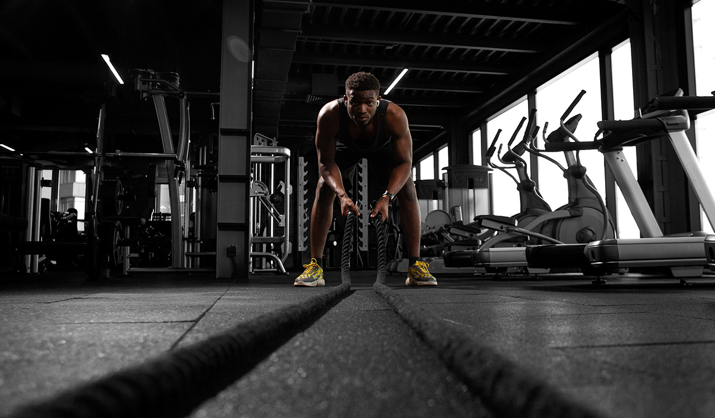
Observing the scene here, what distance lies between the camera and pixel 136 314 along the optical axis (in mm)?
1250

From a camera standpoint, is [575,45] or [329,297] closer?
[329,297]

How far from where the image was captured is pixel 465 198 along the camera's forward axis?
7359 millimetres

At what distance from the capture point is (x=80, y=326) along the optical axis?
100cm

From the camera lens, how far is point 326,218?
9.29 ft

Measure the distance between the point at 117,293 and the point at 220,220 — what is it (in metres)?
2.08

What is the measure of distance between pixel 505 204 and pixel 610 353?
28.5 ft

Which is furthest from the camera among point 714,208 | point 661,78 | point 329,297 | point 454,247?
point 454,247

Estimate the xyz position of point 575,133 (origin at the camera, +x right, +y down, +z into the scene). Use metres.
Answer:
(2.42, -0.83, 5.93)

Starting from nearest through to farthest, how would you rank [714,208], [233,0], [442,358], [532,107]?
1. [442,358]
2. [714,208]
3. [233,0]
4. [532,107]

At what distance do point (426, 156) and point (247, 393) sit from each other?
12.9 meters

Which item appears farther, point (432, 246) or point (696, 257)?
point (432, 246)

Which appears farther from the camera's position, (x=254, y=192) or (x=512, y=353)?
(x=254, y=192)

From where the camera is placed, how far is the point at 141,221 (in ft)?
13.2

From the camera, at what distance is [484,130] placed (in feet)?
32.4

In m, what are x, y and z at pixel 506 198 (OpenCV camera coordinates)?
(2.53, -0.18, 9.09)

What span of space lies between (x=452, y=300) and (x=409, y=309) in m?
0.72

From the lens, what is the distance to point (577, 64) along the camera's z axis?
7062 mm

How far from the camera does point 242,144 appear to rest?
170 inches

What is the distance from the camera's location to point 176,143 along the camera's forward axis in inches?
452

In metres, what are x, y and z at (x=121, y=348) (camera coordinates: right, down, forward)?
(-0.33, 0.19, 0.74)

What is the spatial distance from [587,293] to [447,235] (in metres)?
4.72

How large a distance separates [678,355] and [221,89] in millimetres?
4149
